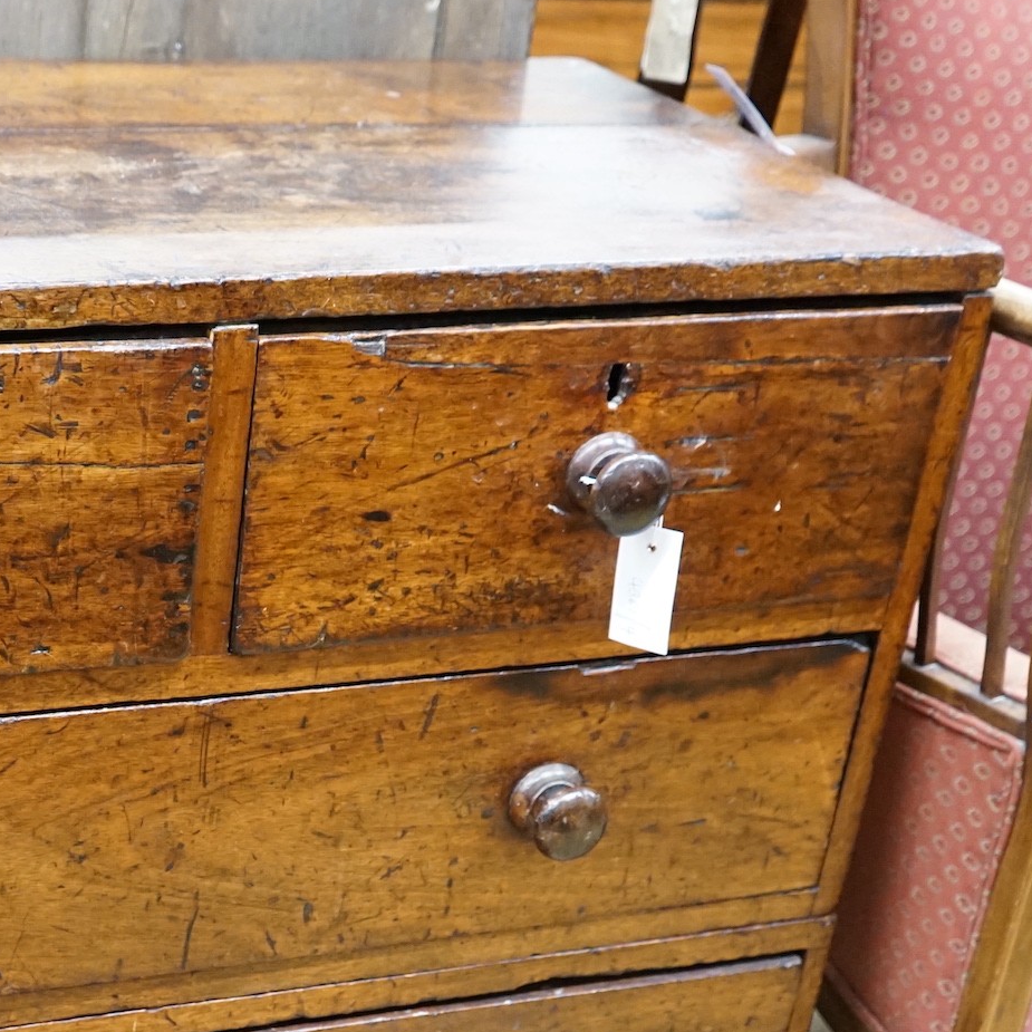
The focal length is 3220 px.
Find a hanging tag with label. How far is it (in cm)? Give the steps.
Position in the image: (645, 589)
Edge pixels: (637, 649), (656, 524)
Span in pixels = √((656 - 637)² + (649 - 524)²) = 126 px
True span ≈ 7.0 cm
Distance = focal length · true span / span in pixels = 3220 · 7.0 / 126 = 178.9 cm
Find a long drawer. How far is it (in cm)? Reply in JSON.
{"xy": [82, 857], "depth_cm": 178.4}
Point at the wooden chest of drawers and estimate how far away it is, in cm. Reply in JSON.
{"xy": [64, 775], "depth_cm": 175.6}
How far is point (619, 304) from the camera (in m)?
1.713
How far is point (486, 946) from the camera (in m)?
1.902
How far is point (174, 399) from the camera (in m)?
1.658
